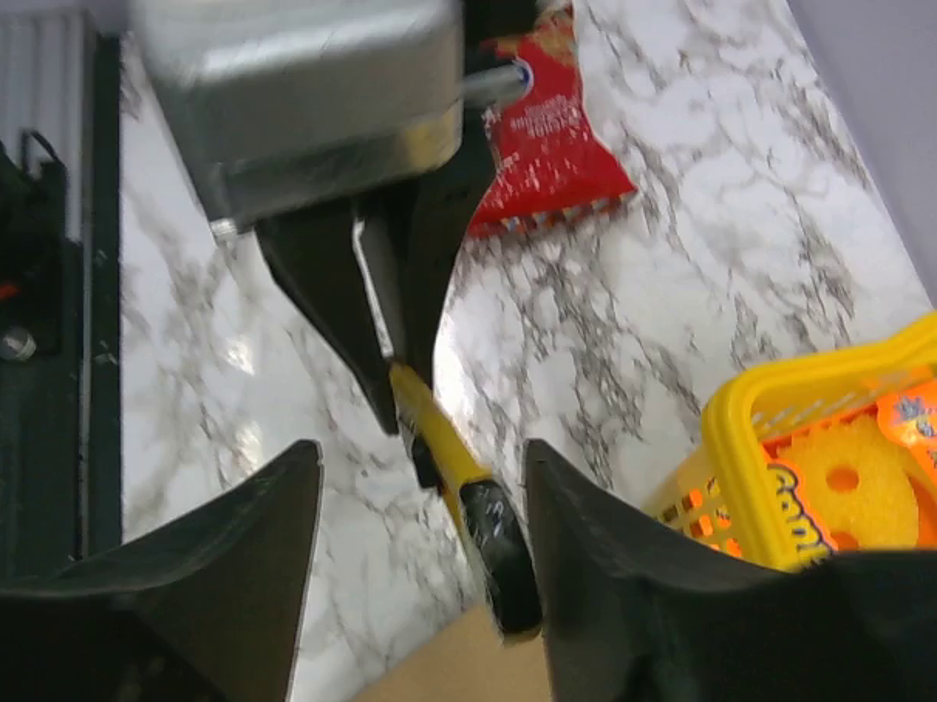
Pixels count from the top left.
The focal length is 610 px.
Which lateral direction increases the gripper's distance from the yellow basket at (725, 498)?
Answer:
left
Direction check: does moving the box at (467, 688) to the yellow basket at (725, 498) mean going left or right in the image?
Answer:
right
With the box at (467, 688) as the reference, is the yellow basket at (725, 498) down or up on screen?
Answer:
up
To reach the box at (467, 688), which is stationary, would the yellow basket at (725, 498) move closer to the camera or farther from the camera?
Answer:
farther
